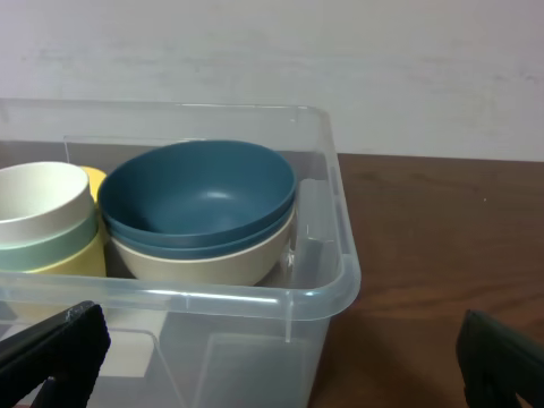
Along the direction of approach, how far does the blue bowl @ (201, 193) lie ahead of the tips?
27.8 cm

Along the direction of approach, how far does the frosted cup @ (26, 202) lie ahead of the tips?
15.9 cm

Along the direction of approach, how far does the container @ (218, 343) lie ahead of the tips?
6.4 cm

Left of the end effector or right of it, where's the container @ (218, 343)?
left

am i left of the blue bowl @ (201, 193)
no

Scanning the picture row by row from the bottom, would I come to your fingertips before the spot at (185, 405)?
no

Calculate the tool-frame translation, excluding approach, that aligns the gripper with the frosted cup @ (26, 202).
left: 17.6 cm, down: 3.5 cm

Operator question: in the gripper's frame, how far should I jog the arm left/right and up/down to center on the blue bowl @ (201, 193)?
left: 8.0 cm, down: 7.8 cm

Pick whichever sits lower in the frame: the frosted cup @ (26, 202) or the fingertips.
the fingertips

